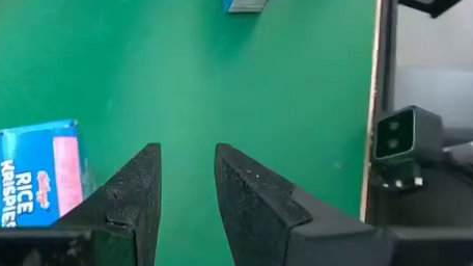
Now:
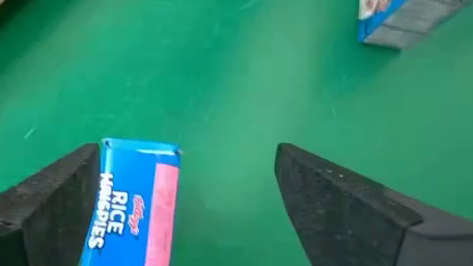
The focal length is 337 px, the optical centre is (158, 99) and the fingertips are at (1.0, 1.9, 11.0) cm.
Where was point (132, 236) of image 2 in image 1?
[43, 210]
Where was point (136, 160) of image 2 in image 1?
[32, 140]
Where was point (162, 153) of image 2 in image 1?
[57, 127]
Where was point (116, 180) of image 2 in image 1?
[17, 163]
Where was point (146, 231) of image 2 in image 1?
[56, 201]
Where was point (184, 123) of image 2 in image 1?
[91, 116]
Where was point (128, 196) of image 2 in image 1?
[31, 175]
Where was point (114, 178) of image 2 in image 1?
[14, 162]
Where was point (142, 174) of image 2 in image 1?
[41, 150]
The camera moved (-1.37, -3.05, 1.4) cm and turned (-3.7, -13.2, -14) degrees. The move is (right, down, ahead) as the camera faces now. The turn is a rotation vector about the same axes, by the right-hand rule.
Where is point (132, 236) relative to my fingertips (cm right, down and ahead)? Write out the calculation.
Match in image 1: (43, 210)
Lens distortion: small
Without the rotation = (43, 210) rotated by (3.7, 13.2, 14) degrees = (106, 161)
Disparity in y = 161 - 236 = -75 px
Pixels from centre = 161 - 99 = 62 px
Depth = (focal length · move down - pixels from centre · move ahead) / disparity = (337 · (-3.05) - 62 · 1.4) / (-75) = (-1027.85 - 86.8) / (-75) = -1114.65 / (-75) = 14.9 cm
Right of the camera = (x - centre x) · depth / focal length = (132 - 158) · 14.9 / 337 = -1.1 cm
Down from the camera = (y - centre y) · depth / focal length = (236 - 99) · 14.9 / 337 = 6.1 cm
Offset = (right, down, depth) - fingertips = (-1.1, 6.1, 14.9) - (1.0, 1.9, 11.0) = (-2.1, 4.2, 3.9) cm
Between the fingers? no
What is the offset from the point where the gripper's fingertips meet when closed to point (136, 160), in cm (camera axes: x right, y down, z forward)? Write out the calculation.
Match in image 1: (32, 140)
Lens distortion: small
Without the rotation = (32, 140) rotated by (3.7, 13.2, 14) degrees = (111, 96)
Disparity in y = 96 - 160 = -64 px
Pixels from centre = 96 - 99 = -3 px
Depth = (focal length · move down - pixels from centre · move ahead) / disparity = (337 · (-3.05) - (-3) · 1.4) / (-64) = (-1027.85 - (-4.2)) / (-64) = -1023.65 / (-64) = 16.0 cm
Right of the camera = (x - centre x) · depth / focal length = (136 - 158) · 16.0 / 337 = -1.0 cm
Down from the camera = (y - centre y) · depth / focal length = (160 - 99) · 16.0 / 337 = 2.9 cm
Offset = (right, down, depth) - fingertips = (-1.0, 2.9, 16.0) - (1.0, 1.9, 11.0) = (-2.0, 1.0, 5.0) cm
Between the fingers? no
